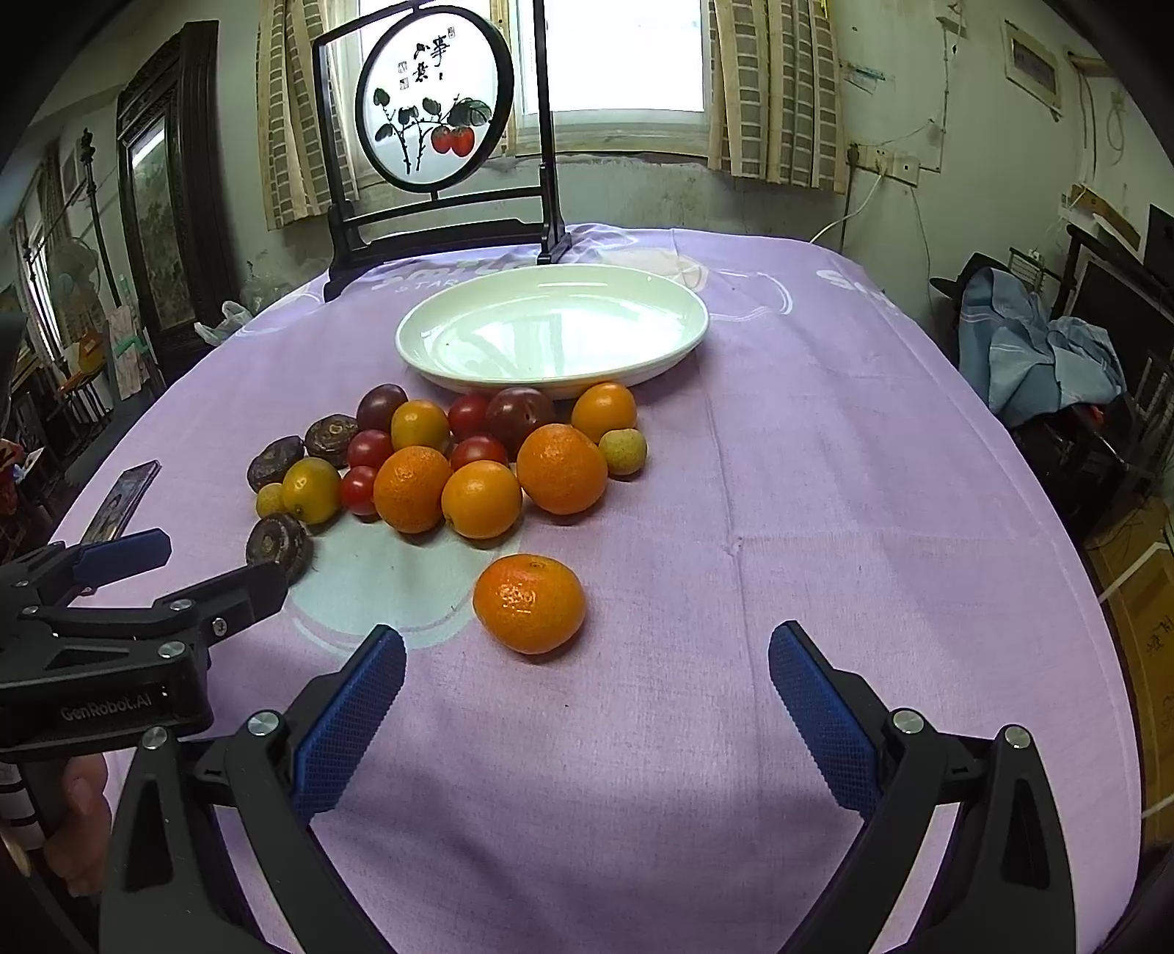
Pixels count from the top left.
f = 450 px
1. Is the breadth of the lone orange mandarin @ 529,602 smaller than 10 centimeters? True or false?
true
2. Checking: how far is the lone orange mandarin @ 529,602 from my camera right now? Answer in cm. Digits only.
16.1
